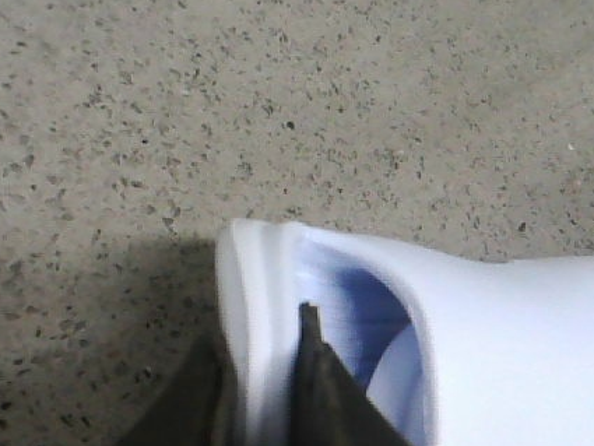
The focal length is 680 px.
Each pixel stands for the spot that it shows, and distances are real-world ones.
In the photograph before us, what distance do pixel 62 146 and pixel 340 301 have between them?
0.262ft

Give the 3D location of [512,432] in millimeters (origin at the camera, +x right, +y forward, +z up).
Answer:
(50, 161, -49)

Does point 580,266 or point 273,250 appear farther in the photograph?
point 580,266

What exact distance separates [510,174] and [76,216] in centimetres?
18.1

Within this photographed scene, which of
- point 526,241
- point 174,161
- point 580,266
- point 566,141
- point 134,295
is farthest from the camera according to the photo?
point 566,141

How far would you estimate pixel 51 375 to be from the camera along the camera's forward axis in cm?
14.8

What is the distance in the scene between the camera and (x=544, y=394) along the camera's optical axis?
0.556 ft

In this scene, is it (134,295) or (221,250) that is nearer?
(221,250)

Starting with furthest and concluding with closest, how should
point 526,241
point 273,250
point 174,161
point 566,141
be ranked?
point 566,141, point 526,241, point 174,161, point 273,250

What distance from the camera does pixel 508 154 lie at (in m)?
0.283

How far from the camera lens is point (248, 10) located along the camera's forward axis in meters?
0.227

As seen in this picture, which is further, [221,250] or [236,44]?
[236,44]

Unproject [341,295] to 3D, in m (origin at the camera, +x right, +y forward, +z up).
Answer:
(0.011, 0.174, -0.018)

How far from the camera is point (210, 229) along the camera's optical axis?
0.610 feet

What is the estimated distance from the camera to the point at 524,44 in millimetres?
324

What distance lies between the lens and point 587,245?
29.2 cm

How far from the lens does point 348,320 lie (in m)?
0.176

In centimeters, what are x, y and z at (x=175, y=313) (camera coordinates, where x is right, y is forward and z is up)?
(-3.1, 17.1, -2.3)

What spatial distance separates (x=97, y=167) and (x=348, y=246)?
67 millimetres

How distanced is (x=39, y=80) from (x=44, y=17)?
2.0 cm

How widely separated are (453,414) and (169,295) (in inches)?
2.88

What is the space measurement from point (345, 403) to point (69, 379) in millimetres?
79

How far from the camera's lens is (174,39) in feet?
0.667
